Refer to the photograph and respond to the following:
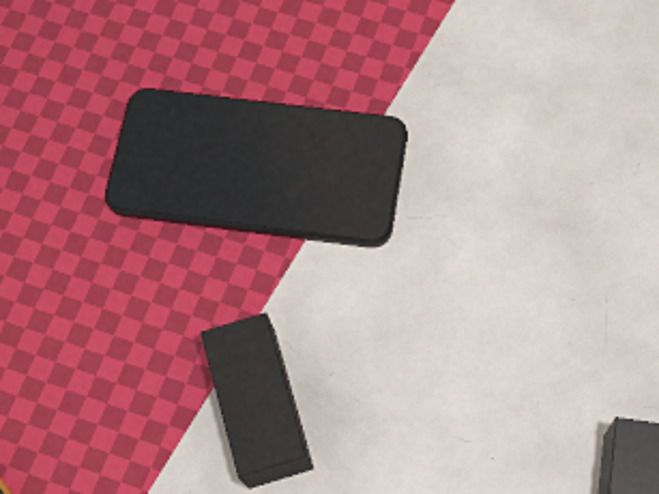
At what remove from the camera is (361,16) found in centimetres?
61.0

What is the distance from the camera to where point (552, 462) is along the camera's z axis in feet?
1.691

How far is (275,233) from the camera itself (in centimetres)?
56.3

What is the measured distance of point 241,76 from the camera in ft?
1.981

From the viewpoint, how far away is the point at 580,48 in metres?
0.591

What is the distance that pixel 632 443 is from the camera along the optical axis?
0.476 m

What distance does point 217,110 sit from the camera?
58.8 cm

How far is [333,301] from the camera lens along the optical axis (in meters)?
0.554

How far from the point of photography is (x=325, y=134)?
1.894 ft
